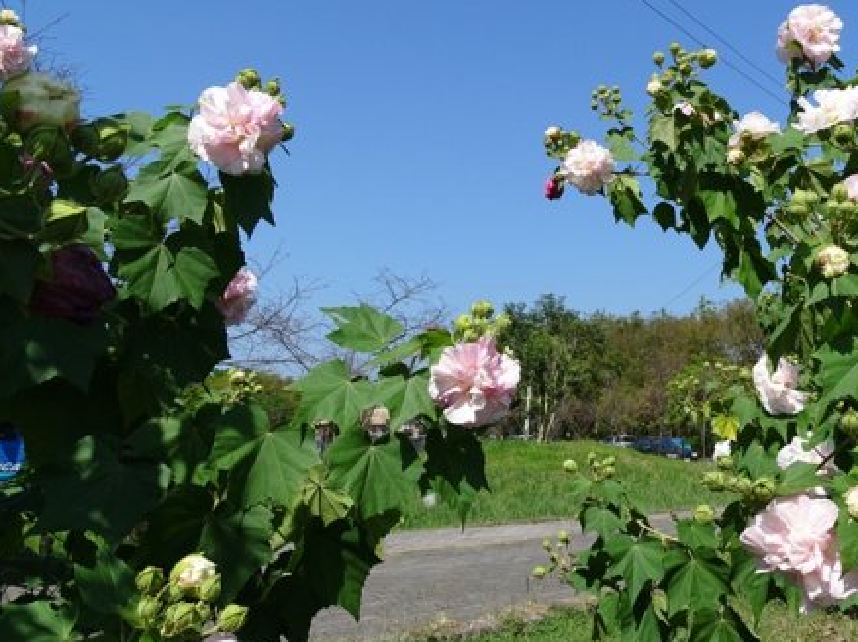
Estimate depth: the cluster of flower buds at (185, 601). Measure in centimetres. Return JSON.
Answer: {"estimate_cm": 121.1}
